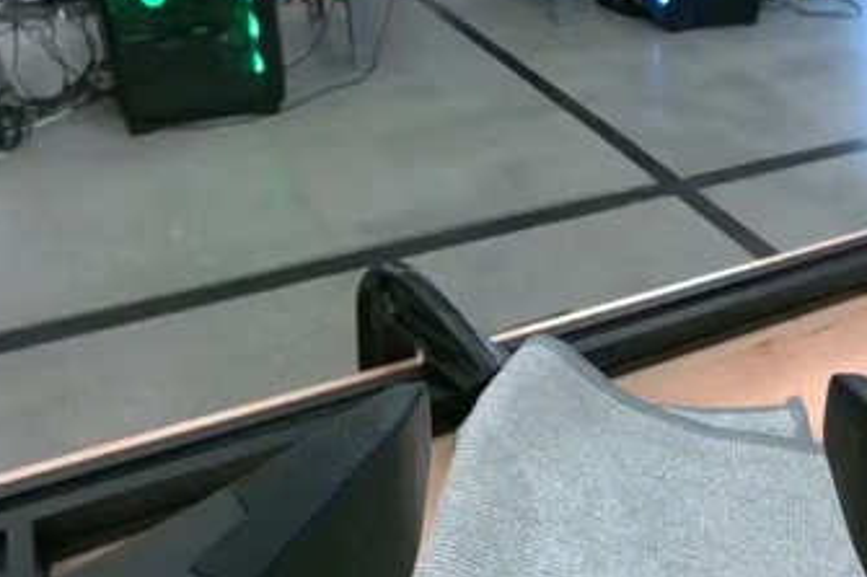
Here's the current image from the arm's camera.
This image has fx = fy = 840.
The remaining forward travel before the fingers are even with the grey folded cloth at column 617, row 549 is 110 millimeters.
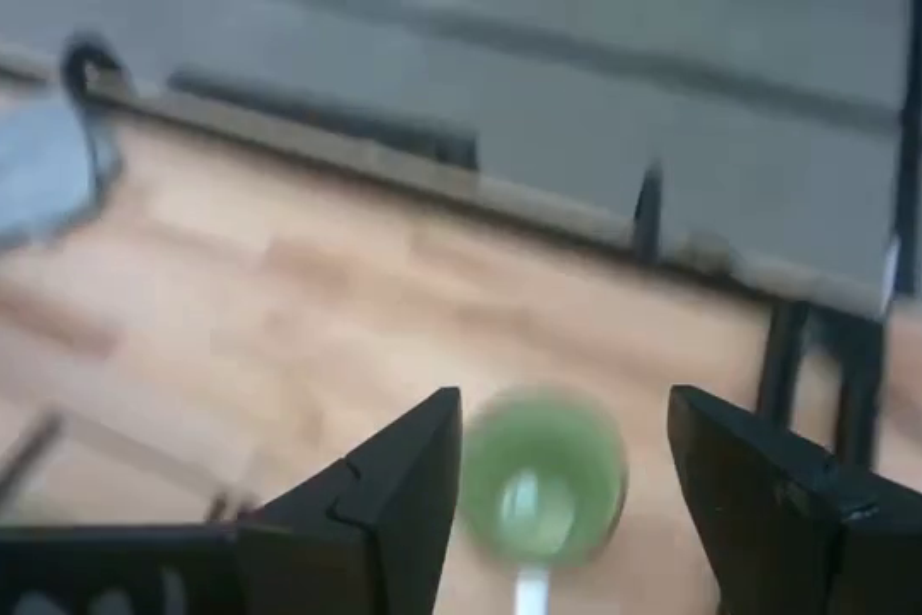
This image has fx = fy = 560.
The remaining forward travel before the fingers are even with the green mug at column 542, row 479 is 212 millimeters.
